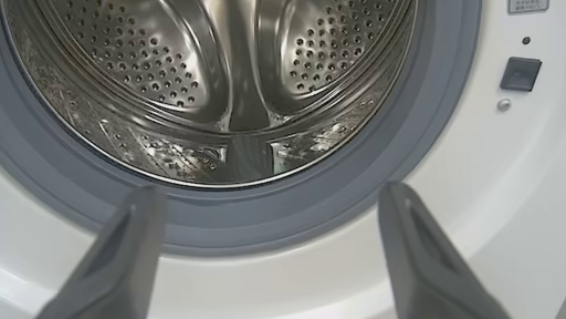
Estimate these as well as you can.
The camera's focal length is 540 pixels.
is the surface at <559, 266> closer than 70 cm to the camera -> Yes.
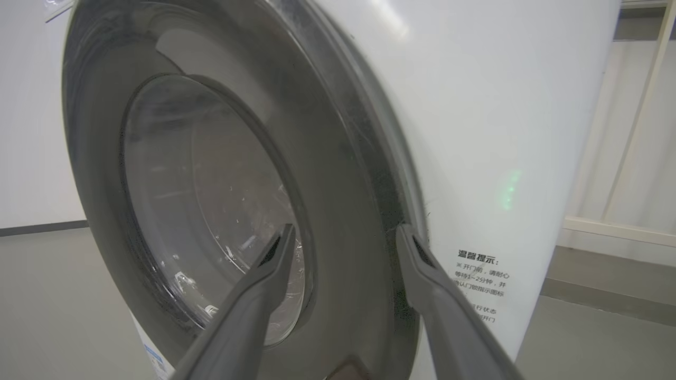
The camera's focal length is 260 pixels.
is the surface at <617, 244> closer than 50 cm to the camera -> No.
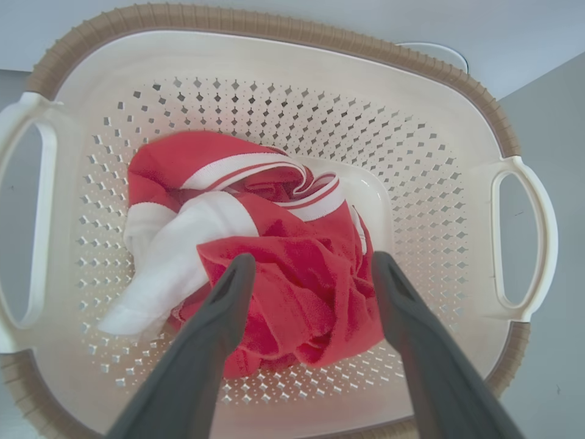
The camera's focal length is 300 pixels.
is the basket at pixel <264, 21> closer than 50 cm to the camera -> Yes.
